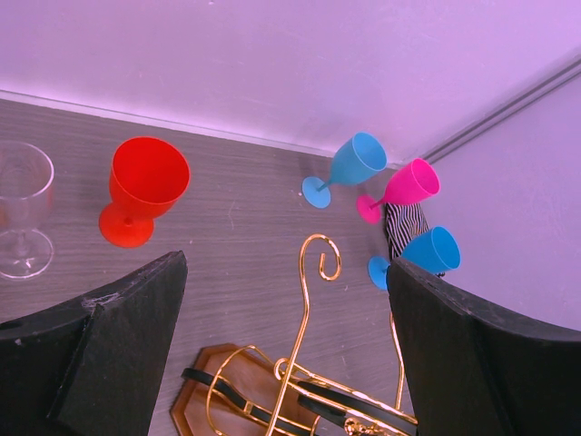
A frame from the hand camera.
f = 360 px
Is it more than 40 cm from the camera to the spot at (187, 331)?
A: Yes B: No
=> A
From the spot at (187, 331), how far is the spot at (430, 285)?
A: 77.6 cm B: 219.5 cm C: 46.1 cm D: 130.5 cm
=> C
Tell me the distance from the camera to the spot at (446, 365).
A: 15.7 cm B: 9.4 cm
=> B
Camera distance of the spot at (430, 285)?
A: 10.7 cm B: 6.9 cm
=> A
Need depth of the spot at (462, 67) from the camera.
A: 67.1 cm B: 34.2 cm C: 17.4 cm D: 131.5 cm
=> A
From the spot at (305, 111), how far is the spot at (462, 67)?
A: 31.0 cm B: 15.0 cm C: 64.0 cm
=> A
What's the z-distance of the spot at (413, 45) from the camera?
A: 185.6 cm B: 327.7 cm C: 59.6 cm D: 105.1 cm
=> C
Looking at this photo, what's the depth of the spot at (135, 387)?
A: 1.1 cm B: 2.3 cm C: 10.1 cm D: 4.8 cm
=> C
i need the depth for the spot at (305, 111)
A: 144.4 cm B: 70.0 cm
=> B
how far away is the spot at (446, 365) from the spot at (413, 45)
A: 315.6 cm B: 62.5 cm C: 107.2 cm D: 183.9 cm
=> B
